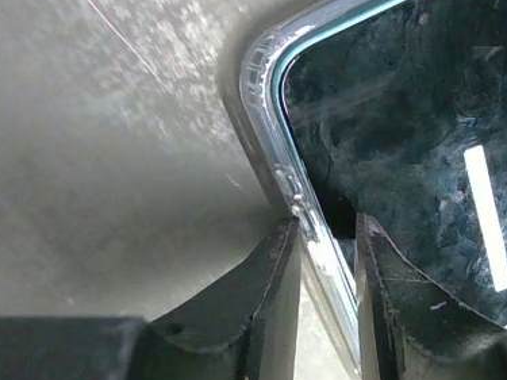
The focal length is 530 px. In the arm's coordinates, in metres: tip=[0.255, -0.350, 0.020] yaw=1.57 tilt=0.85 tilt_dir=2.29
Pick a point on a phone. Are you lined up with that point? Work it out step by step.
Phone: pixel (383, 93)
Going straight down, the gripper lands at: (325, 229)
Offset right in the picture ≈ 0.012 m
Offset up in the picture ≈ 0.039 m
Picture right, in the arm's axes = (cos(yaw), sin(yaw)) = (cos(1.57), sin(1.57)) = (0.001, 1.000)
Picture up, in the arm's axes = (-sin(yaw), cos(yaw)) = (-1.000, 0.001)
Move = offset right × picture right + offset up × picture up = 0.012 × (0.001, 1.000) + 0.039 × (-1.000, 0.001) = (-0.039, 0.012) m
New position = tip + move = (0.255, -0.350) + (-0.039, 0.012) = (0.216, -0.338) m
Length of the move = √((-0.039)² + 0.012²) = 0.041 m
Lined up (within 0.02 m)? 0.041 ≥ 0.02, so no
